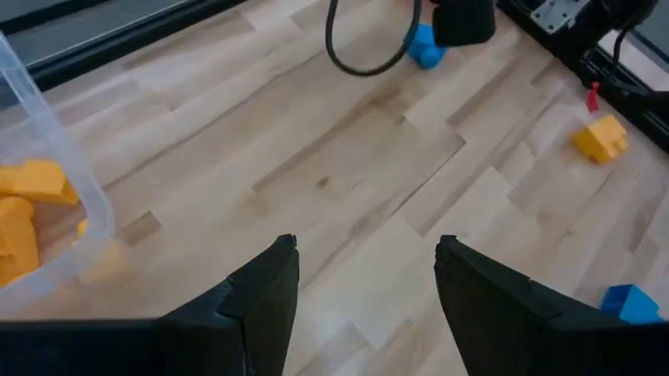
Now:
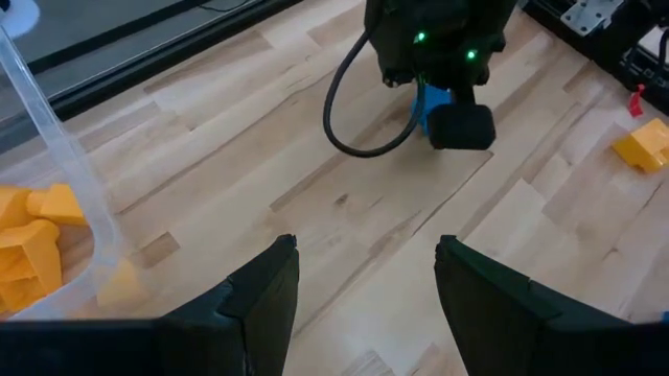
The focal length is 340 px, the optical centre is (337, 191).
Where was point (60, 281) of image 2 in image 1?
[37, 259]
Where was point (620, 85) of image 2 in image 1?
[579, 82]
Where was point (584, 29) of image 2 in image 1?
[551, 28]
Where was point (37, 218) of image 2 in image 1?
[8, 195]
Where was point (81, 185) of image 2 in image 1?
[70, 158]
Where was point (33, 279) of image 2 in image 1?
[9, 257]
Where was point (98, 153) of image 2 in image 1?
[74, 129]
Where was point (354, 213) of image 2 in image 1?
[335, 195]
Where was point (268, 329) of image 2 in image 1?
on the gripper
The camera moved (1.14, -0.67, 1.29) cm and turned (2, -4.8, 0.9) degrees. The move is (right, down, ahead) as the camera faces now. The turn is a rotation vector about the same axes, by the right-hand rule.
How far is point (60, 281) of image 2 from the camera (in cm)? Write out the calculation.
In image 1: (37, 259)
Lens distortion: small
Corrected for the turn = (37, 259) rotated by (-2, 4.8, -0.9) degrees = (83, 271)
Parallax in x = 83 - 60 = 23 px
Pixels from centre = 83 - 337 = -254 px
Depth = (focal length × move right - pixels from centre × move ahead) / parallax = (340 × 1.14 - (-254) × 1.29) / 23 = (387.6 - (-327.66)) / 23 = 715.26 / 23 = 31.1 cm
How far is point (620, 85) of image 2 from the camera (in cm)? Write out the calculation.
In image 1: (579, 82)
Lens distortion: small
Corrected for the turn = (579, 82) rotated by (-2, 4.8, -0.9) degrees = (620, 84)
Parallax in y = 84 - 85 = -1 px, too small to triangulate
Depth ≈ 52.7 cm
